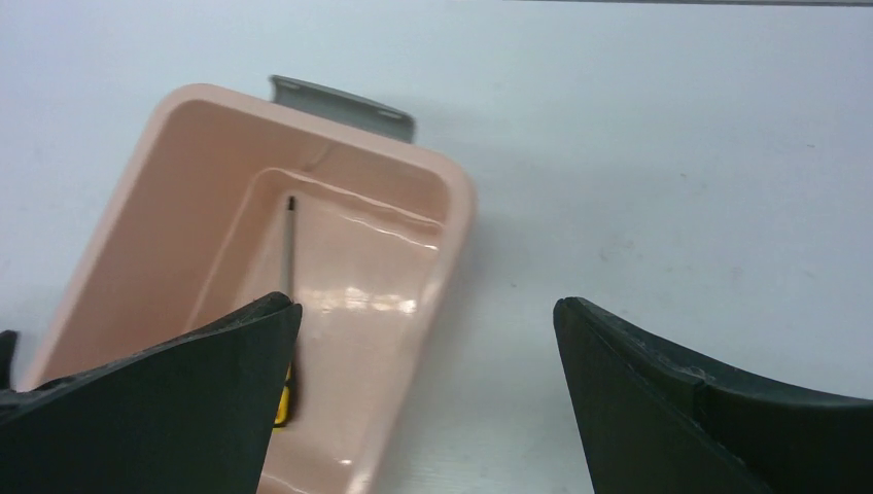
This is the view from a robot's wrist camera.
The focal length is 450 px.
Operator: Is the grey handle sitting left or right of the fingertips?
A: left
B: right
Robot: A: left
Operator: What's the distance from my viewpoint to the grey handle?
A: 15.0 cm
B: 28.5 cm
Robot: B: 28.5 cm
